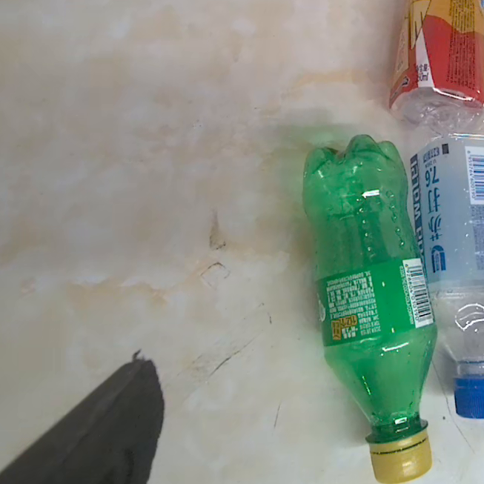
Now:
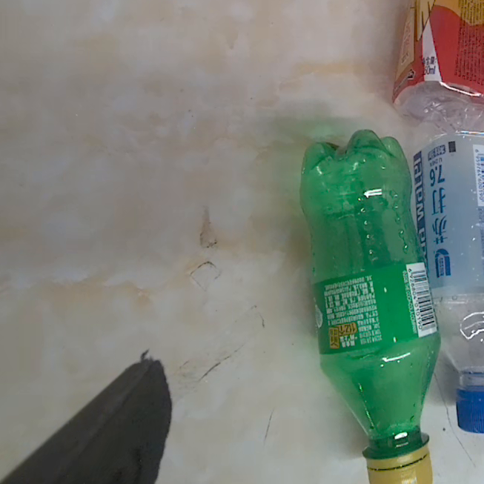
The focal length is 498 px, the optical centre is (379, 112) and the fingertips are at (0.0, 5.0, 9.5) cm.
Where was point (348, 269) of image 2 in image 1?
[348, 266]
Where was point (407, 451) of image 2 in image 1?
[406, 435]
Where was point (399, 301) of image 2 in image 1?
[396, 294]
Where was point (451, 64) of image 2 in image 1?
[444, 71]
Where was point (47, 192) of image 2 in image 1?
[67, 200]
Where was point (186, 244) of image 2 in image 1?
[197, 247]
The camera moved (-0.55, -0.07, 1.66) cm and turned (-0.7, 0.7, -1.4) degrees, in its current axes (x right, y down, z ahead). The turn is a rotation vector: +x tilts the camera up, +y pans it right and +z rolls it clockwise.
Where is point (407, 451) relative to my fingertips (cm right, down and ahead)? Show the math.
Match in image 1: (406, 435)
Lens distortion: small
Without the rotation = (406, 435) rotated by (0.7, -0.7, 1.4) degrees = (392, 427)
Shift in y = 427 - 451 = -24 px
Pixels from centre = 427 - 112 = 315 px
Depth = (focal length * move down - pixels from centre * move ahead) / shift = (498 * (-0.07) - 315 * 1.66) / (-24) = (-34.86 - 522.9) / (-24) = -557.76 / (-24) = 23.2 cm
Right of the camera ~ 1.3 cm
Down from the camera ~ 14.8 cm
Offset = (right, down, depth) - fingertips = (1.3, 14.8, 23.2) - (0.0, 5.0, 9.5) = (1.3, 9.8, 13.7) cm
Would closing now pinch that exact spot? no
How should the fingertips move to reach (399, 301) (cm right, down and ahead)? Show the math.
Match in image 1: (396, 294)
Lens distortion: small, but non-square pixels can throw off triangulation
Depth ~ 22.9 cm
Right of the camera ~ 0.9 cm
Down from the camera ~ 8.1 cm
Offset = (right, down, depth) - fingertips = (0.9, 8.1, 22.9) - (0.0, 5.0, 9.5) = (0.9, 3.1, 13.4) cm
Would closing now pinch that exact spot? no
